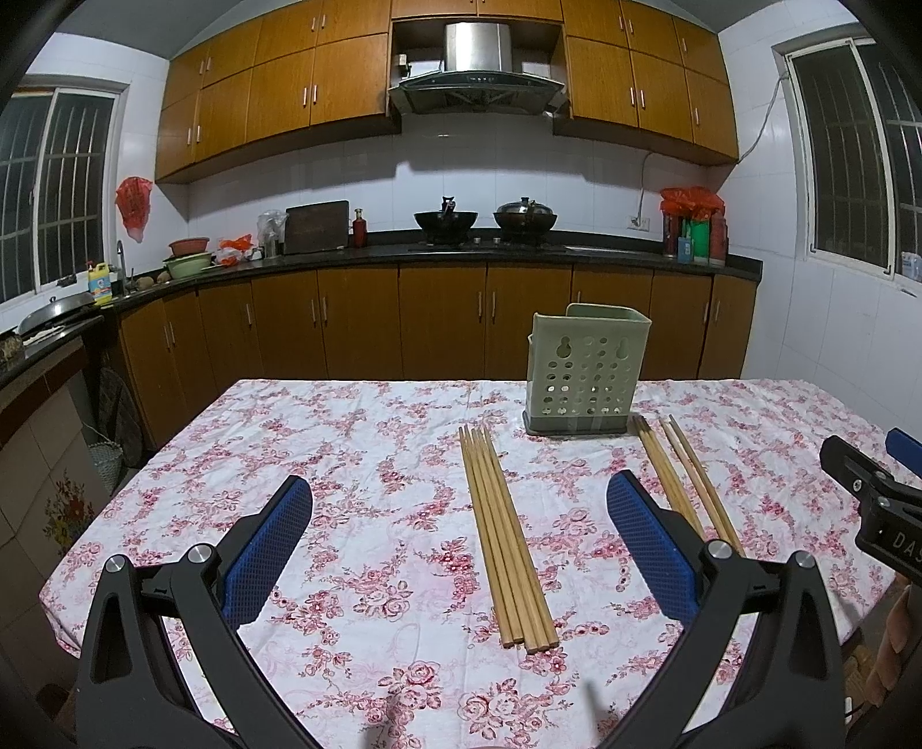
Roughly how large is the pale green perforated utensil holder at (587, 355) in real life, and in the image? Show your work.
Actual size ≈ 15.6 cm
Edges: (582, 433), (591, 304)
Size in the image = √((591 − 582)² + (433 − 304)²) = 129 px
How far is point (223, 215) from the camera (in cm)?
185.9
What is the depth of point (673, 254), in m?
1.80
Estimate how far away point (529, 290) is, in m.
1.50
